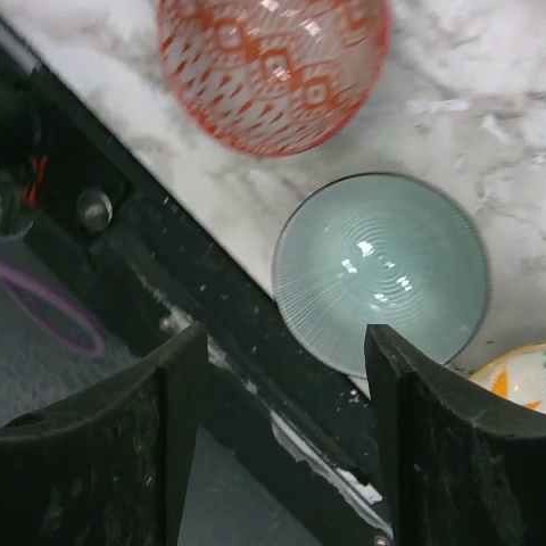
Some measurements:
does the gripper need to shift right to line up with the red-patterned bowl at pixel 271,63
no
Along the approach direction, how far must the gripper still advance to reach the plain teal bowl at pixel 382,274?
around 9.8 centimeters
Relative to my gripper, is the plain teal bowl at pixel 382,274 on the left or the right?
right
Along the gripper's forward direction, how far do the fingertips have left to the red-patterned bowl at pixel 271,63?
around 18.2 centimeters
